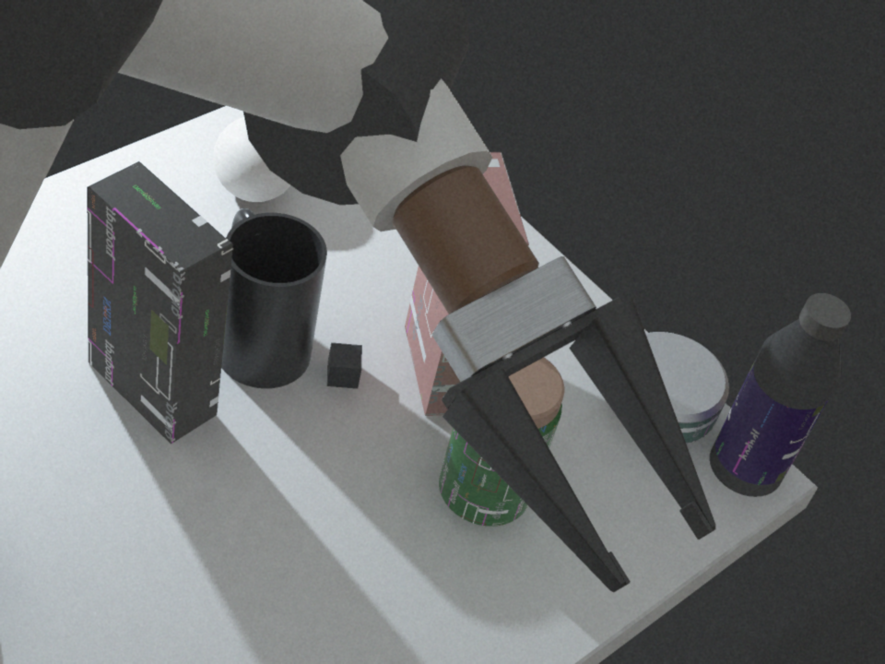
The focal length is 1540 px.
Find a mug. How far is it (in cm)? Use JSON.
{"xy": [269, 310], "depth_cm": 102.7}
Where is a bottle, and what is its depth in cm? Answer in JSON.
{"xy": [781, 399], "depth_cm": 102.2}
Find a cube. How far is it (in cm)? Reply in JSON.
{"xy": [344, 365], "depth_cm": 108.7}
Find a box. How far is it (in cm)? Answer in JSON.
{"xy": [156, 299], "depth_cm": 95.7}
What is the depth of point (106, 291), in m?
1.00
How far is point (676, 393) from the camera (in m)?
1.10
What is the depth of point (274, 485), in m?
1.04
